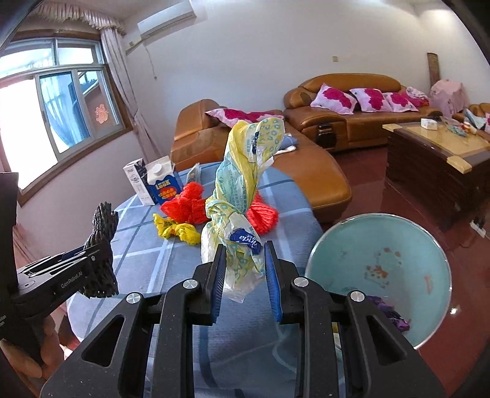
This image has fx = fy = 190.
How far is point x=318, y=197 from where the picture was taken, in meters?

About 0.781 m.

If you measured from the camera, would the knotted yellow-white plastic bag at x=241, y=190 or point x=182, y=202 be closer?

The knotted yellow-white plastic bag at x=241, y=190.

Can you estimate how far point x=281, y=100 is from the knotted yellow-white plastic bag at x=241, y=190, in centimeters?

About 259.6 cm.

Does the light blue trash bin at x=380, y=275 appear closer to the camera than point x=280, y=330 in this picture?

No.

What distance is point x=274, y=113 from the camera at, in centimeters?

About 209.1 cm.

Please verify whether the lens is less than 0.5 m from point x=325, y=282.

Yes.

